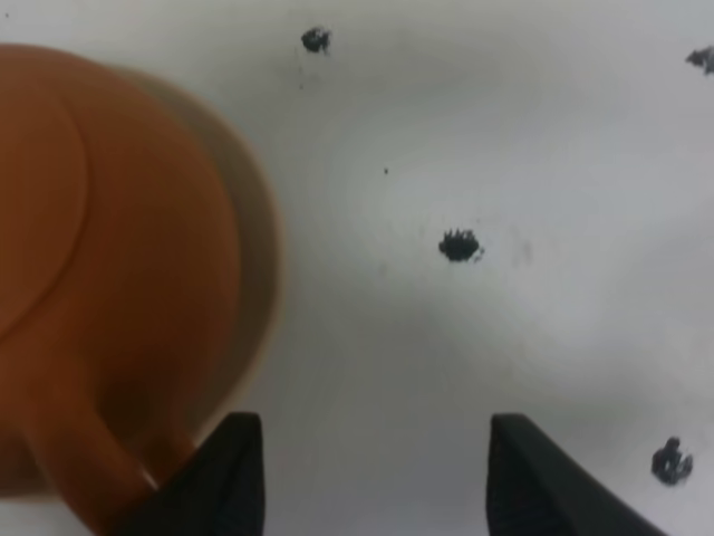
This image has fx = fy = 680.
Of the surface at (667, 449) and the surface at (440, 66), the one nearer the lens is the surface at (667, 449).
The picture puts the surface at (320, 351) at a depth of 6.8 in.
The surface at (518, 221) has a depth from the camera of 7.1 in.
Between the surface at (312, 337) and the surface at (523, 279), the distance is 2.2 in.
The surface at (312, 337) sits 6.9 in from the camera.
From the viewpoint of this photo, the surface at (523, 279) is 7.0 in away.
The straight-line distance between the surface at (310, 327) and the surface at (518, 221) is 2.4 in.
